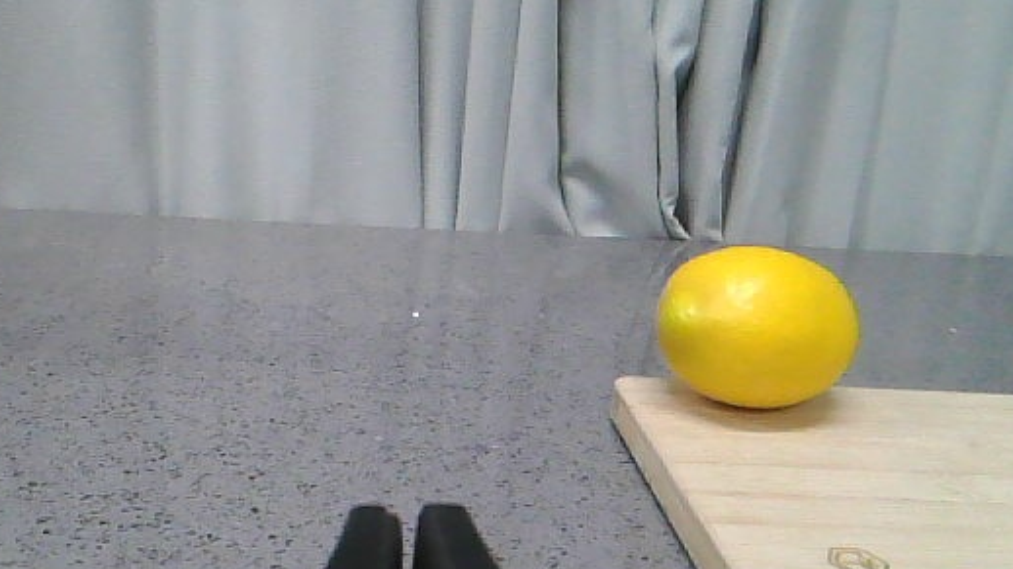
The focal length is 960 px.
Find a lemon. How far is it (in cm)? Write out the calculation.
Location: (759, 327)
Edge pixels: (658, 327), (859, 327)
Span in pixels = 859 − 658 = 201 px
Physical span ≈ 7.5 cm
Depth = focal length × physical span ÷ span in pixels = 960 × 7.5 ÷ 201 = 35.8 cm
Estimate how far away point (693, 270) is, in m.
0.381
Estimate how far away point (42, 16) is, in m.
0.674
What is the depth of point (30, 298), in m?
0.528
